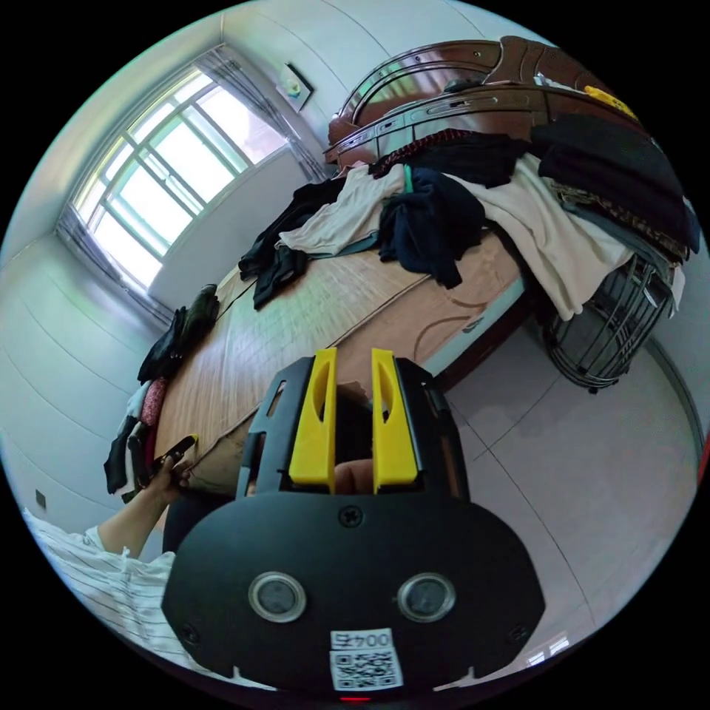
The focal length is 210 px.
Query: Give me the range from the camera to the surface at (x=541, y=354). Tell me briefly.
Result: In this image, the depth of the surface at (x=541, y=354) is roughly 78.3cm.
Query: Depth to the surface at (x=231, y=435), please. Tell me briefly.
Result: The z-distance from the camera to the surface at (x=231, y=435) is 45.6cm.
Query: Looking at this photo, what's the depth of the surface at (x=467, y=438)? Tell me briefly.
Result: Looking through the camera, the surface at (x=467, y=438) is about 80.6cm away.
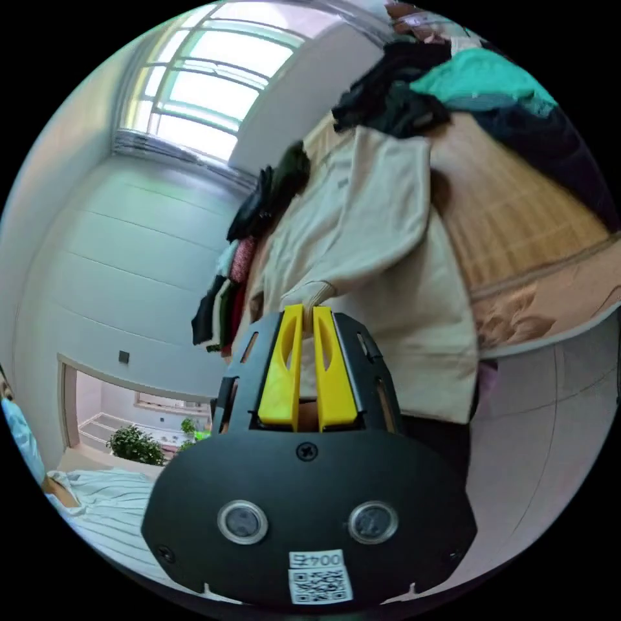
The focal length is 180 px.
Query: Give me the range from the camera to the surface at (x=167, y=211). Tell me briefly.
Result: In this image, the depth of the surface at (x=167, y=211) is roughly 173.7cm.
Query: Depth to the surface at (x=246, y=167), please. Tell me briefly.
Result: The z-distance from the camera to the surface at (x=246, y=167) is 214.5cm.
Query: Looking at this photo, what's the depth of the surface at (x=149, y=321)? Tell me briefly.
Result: Looking through the camera, the surface at (x=149, y=321) is about 150.1cm away.
